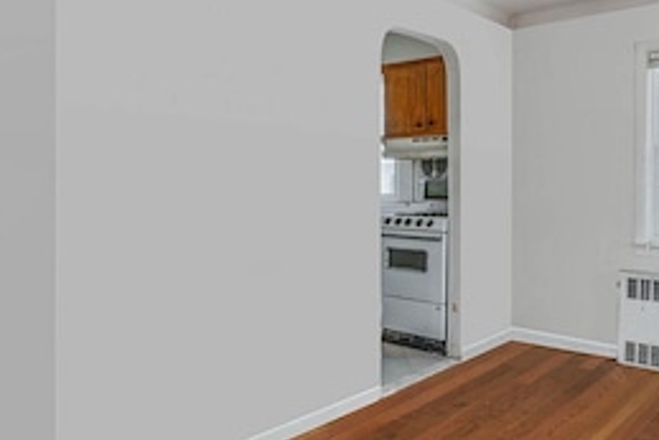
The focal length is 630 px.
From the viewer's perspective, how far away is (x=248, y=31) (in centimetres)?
275

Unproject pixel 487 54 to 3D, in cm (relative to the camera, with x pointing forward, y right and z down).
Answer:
(433, 116, -120)

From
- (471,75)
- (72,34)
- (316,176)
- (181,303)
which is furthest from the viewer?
(471,75)

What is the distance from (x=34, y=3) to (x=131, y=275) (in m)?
1.04

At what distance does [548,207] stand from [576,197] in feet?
0.75

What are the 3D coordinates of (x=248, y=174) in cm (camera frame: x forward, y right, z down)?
(280, -34, -22)

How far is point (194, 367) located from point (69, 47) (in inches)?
52.0

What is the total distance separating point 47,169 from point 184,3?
83 centimetres

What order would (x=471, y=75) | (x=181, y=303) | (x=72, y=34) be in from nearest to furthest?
(x=72, y=34), (x=181, y=303), (x=471, y=75)

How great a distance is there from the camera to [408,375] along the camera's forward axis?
3885mm

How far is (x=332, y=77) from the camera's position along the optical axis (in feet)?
10.3

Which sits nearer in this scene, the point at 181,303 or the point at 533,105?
the point at 181,303

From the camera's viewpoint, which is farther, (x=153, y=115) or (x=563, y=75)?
(x=563, y=75)

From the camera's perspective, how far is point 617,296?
4093 mm

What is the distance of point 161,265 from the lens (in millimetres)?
2535

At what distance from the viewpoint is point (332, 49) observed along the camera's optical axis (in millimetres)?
3148

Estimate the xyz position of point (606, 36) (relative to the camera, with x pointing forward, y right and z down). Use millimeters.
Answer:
(4042, 1923, -1269)

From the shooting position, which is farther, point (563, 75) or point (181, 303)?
point (563, 75)

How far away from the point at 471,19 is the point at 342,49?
4.67 feet

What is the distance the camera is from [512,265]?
4660mm

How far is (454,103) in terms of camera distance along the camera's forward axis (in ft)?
13.6

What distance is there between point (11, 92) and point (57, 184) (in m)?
0.50

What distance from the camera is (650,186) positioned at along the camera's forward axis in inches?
155
